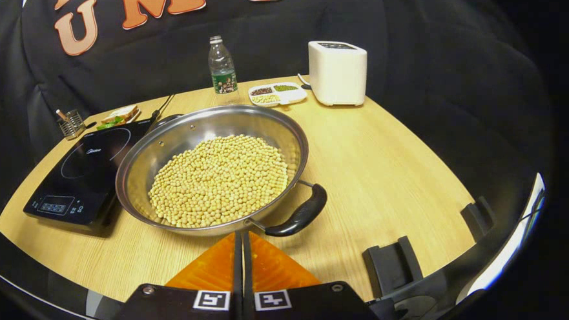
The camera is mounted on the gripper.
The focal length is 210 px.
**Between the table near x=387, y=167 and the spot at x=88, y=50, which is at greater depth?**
the spot at x=88, y=50

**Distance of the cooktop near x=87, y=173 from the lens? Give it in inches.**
8.7 in

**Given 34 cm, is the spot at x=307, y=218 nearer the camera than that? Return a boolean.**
true

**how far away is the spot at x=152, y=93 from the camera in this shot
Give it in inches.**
24.6 in

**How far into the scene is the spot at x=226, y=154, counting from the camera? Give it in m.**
0.292 m

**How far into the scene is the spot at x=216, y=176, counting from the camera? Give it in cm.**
26.1 cm

